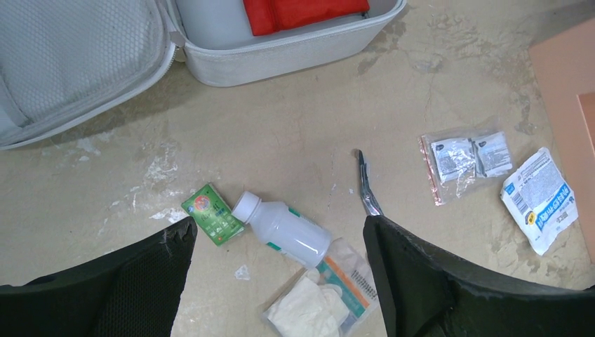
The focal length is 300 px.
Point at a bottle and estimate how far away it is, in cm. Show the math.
Location: (283, 229)
Edge pixels: (238, 201), (324, 254)
Size in the image = √((324 - 238)² + (254 - 201)²) = 101 px
Physical size ≈ 9.9 cm
Distance = focal length · physical size / size in the image = 300 · 9.9 / 101 = 29.4 cm
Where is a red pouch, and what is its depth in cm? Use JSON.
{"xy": [276, 15], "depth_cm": 31.3}
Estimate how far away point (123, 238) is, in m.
0.30
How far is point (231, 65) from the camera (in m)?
0.27
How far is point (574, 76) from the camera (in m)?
0.38
